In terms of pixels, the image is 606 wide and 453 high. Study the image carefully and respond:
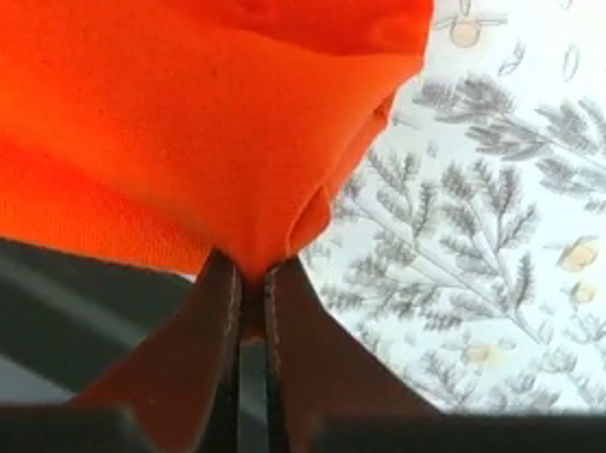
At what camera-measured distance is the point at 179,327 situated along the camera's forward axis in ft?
0.335

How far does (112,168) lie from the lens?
14.9cm

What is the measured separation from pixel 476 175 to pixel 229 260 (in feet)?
0.638

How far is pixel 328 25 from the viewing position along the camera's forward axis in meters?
0.248

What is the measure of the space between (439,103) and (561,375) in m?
0.138

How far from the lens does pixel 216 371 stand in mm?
90

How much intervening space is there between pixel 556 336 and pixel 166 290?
6.59 inches

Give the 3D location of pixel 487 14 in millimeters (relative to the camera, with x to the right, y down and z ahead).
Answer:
(58, -68, 270)

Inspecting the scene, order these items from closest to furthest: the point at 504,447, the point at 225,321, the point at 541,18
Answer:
the point at 504,447 < the point at 225,321 < the point at 541,18

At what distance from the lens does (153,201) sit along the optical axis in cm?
14.7

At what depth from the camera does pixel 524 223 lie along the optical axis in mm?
319

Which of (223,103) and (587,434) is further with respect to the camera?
(223,103)

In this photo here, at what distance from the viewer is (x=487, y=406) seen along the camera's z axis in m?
0.386

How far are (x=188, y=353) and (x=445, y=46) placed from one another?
0.210 m

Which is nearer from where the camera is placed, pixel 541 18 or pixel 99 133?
pixel 99 133

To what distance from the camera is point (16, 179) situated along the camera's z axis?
15.5 cm

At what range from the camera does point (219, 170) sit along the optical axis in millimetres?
144

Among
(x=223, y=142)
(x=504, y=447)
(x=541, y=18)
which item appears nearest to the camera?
(x=504, y=447)

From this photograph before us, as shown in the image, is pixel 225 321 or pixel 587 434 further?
pixel 225 321

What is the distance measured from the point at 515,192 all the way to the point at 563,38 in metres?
0.063

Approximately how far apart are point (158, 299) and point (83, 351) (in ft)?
0.214

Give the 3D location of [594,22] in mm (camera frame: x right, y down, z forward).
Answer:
(90, -63, 264)

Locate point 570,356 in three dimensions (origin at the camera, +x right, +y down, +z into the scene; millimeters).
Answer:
(107, 51, 356)
